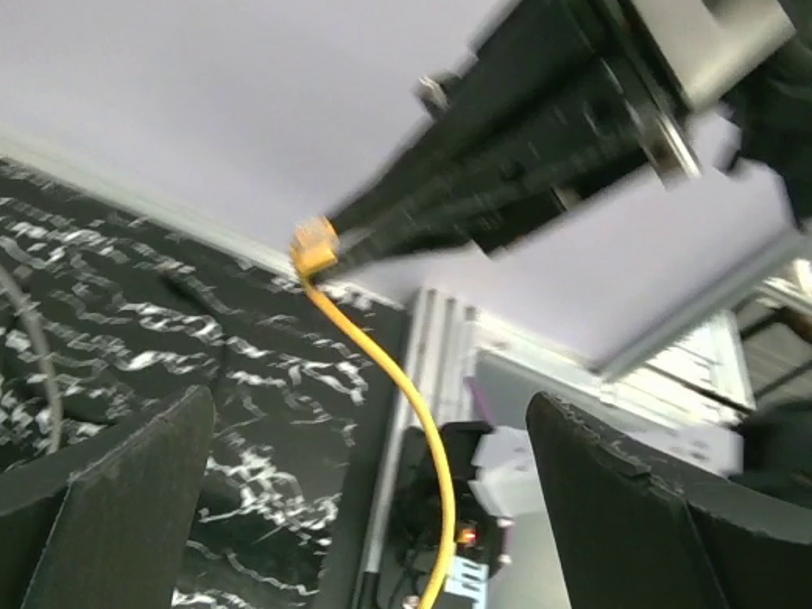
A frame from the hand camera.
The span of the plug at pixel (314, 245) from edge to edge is 19 millimeters.
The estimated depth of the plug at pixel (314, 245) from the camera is 212 millimeters.
